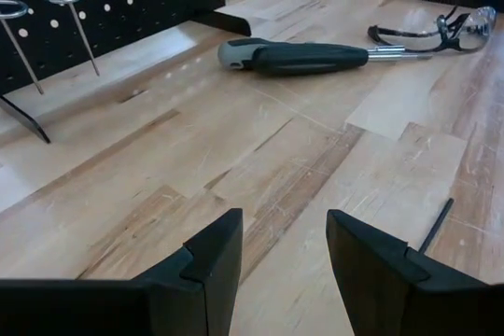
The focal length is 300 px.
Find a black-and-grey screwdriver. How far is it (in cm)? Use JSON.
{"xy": [275, 59], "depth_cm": 28.5}
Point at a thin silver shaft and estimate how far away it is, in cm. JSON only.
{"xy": [35, 80], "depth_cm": 26.2}
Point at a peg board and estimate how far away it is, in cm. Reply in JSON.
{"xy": [119, 21], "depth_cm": 29.9}
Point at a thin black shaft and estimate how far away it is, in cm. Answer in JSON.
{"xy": [431, 236], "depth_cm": 17.2}
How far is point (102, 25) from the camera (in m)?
0.286
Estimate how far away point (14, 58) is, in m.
0.244
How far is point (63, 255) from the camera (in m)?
0.166
